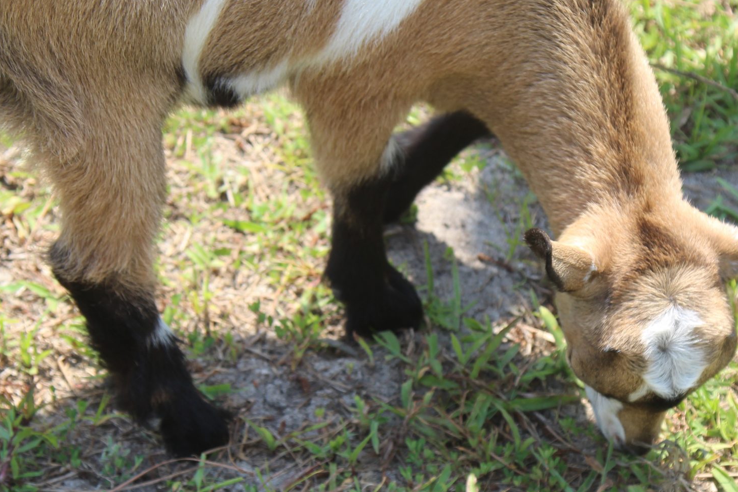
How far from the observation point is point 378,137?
3497 mm

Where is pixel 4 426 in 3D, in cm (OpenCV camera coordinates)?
(-120, 60, 366)

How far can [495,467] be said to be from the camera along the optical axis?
11.9 feet

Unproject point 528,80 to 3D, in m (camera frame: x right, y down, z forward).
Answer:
(0.49, -0.51, 3.38)

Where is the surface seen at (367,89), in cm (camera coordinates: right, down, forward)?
(0, -48, 338)

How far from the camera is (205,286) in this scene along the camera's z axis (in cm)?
410

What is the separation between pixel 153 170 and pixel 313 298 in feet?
3.51

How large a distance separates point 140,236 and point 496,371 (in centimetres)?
135

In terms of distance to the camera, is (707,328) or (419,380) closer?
(707,328)

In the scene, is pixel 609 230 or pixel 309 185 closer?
pixel 609 230

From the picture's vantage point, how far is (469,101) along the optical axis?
358 cm

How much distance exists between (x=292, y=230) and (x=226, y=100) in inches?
39.1

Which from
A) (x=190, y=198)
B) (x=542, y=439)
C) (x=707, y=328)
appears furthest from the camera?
(x=190, y=198)

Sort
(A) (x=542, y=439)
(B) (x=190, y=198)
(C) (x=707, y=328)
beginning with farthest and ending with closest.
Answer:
1. (B) (x=190, y=198)
2. (A) (x=542, y=439)
3. (C) (x=707, y=328)

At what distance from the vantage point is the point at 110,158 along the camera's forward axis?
123 inches

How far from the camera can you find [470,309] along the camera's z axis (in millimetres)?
4136

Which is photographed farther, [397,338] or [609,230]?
[397,338]

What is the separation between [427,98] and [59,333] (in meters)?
1.56

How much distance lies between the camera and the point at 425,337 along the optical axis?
404cm

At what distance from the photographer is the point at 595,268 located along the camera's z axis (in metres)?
3.09

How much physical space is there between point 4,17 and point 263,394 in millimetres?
1591

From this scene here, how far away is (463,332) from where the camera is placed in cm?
405

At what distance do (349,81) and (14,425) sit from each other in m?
1.59
